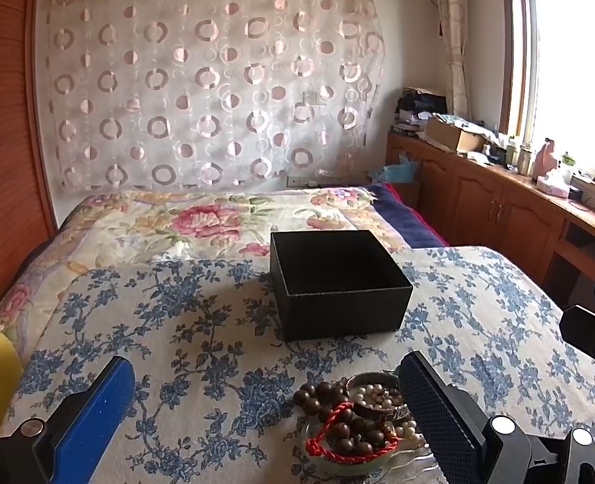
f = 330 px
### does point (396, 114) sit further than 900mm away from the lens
yes

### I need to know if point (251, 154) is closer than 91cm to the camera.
no

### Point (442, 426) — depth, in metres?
Its depth is about 0.075m.

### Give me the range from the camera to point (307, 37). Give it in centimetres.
Looks like 186.8cm.

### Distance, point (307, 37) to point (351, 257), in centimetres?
roughly 198.8cm

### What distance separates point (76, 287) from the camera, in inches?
The depth is 14.2in.

